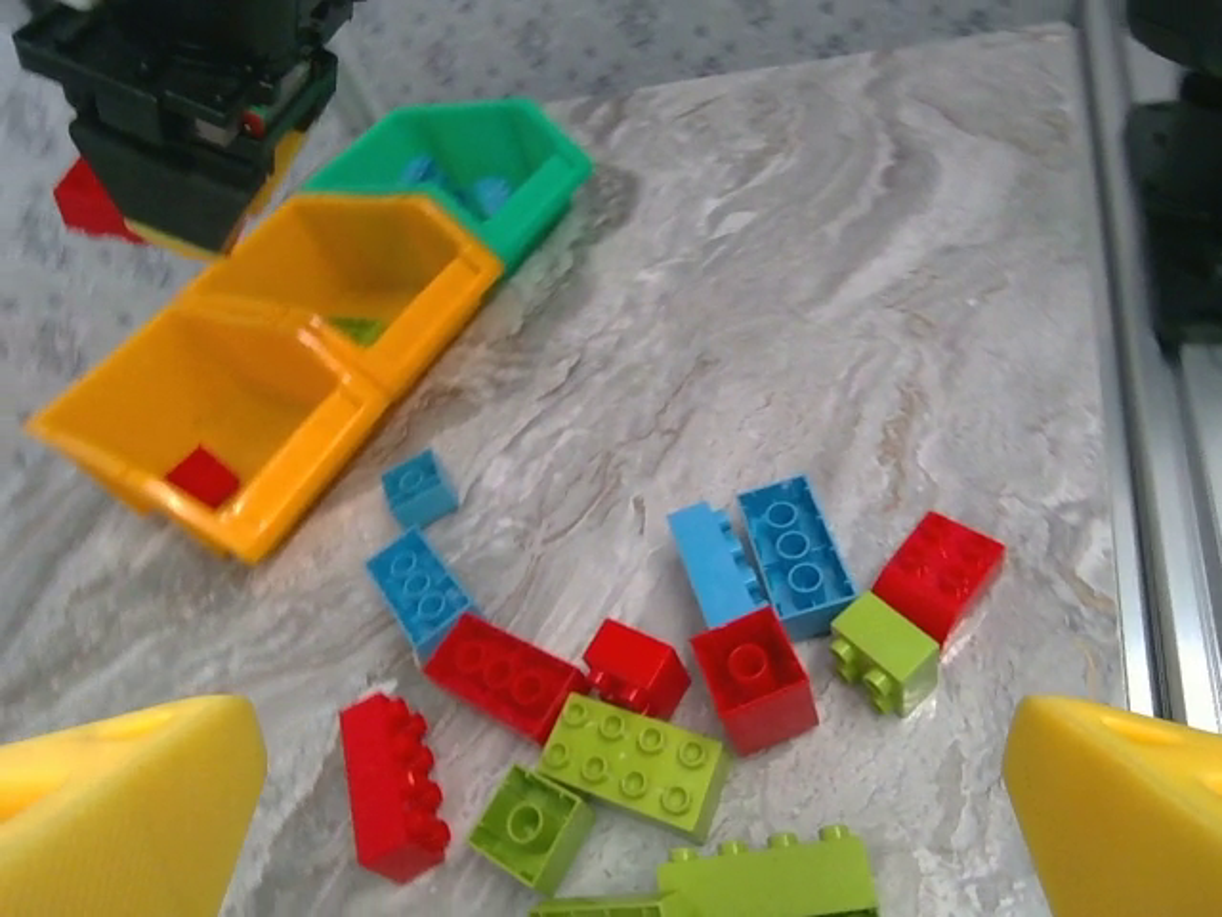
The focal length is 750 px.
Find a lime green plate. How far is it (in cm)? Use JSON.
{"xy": [631, 765], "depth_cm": 26.6}
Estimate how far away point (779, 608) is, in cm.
29.4
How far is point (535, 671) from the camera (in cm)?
30.3
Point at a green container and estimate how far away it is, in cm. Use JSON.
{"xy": [516, 123], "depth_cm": 54.6}
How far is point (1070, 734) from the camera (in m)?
0.080
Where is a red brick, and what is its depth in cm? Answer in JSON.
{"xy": [201, 474], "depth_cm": 45.1}
